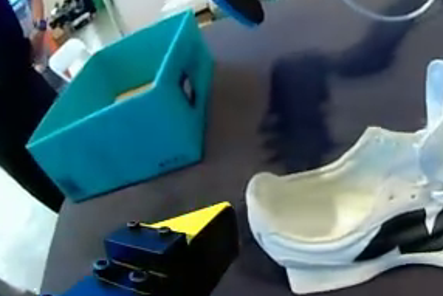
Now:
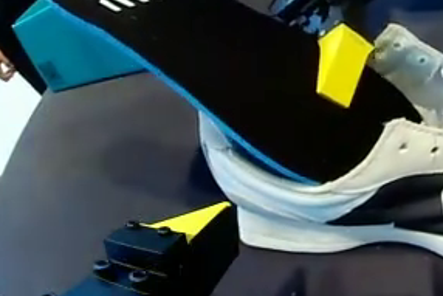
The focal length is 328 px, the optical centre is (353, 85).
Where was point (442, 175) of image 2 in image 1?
[422, 210]
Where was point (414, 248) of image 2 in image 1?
[417, 266]
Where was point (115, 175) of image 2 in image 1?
hidden
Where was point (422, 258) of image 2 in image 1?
[424, 273]
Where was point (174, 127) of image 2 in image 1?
hidden
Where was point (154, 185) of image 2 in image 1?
hidden
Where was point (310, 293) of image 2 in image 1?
out of view
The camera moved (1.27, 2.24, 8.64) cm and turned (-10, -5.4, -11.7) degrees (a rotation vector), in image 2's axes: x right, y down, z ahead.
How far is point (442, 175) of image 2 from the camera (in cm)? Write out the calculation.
Match in image 1: (422, 210)
Lens distortion: too large to triangulate
Estimated depth ≈ 15.8 cm
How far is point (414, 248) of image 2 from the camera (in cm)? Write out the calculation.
Match in image 1: (417, 266)
Lens distortion: too large to triangulate
Estimated depth ≈ 19.9 cm
